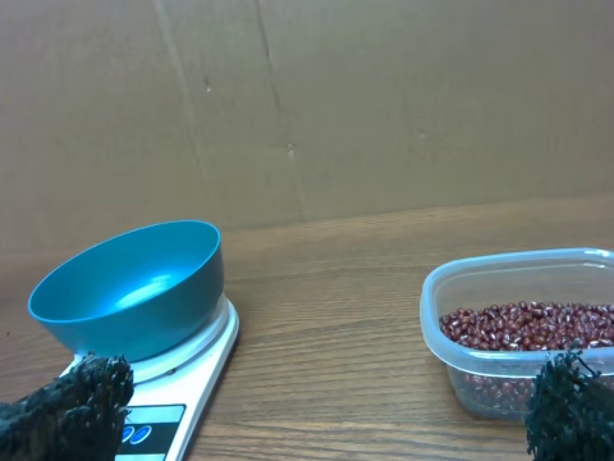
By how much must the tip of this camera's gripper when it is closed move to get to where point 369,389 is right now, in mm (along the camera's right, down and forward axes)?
(43, 92, 232)

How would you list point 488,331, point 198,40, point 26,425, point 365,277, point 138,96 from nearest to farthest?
point 26,425 < point 488,331 < point 365,277 < point 198,40 < point 138,96

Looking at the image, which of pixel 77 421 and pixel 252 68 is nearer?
pixel 77 421

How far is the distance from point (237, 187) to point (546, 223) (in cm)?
44.2

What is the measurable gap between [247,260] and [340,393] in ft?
0.932

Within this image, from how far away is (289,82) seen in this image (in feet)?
1.879

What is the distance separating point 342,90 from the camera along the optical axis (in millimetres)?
562

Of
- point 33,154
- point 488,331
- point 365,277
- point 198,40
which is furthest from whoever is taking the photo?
point 33,154

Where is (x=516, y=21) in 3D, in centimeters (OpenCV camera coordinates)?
(25.4, -25.4, 48.4)

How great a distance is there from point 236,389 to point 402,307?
0.570ft

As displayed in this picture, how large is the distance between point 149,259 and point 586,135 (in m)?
0.565

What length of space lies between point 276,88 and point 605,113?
0.434m

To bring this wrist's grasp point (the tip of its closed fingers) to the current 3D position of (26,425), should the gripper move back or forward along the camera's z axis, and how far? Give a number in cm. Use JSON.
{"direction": "back", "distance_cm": 2.8}

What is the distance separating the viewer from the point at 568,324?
282mm

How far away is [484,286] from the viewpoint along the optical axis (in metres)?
0.327

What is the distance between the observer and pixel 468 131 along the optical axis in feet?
1.803

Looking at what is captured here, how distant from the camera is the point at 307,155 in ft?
2.007

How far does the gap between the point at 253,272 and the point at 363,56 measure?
31.5cm

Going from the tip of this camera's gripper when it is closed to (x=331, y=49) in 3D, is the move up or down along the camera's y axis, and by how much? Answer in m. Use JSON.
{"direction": "up", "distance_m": 0.272}

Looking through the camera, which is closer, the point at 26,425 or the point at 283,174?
the point at 26,425

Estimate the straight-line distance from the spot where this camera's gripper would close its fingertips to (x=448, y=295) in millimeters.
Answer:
255

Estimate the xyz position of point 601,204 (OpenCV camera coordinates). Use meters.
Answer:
(0.383, -0.034, 0.510)

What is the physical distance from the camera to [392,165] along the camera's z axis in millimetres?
592

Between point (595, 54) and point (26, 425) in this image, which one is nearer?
point (26, 425)

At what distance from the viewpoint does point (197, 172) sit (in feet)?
2.165

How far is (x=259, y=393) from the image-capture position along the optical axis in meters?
0.349

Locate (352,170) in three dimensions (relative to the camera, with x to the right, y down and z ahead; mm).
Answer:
(68, -87, 608)
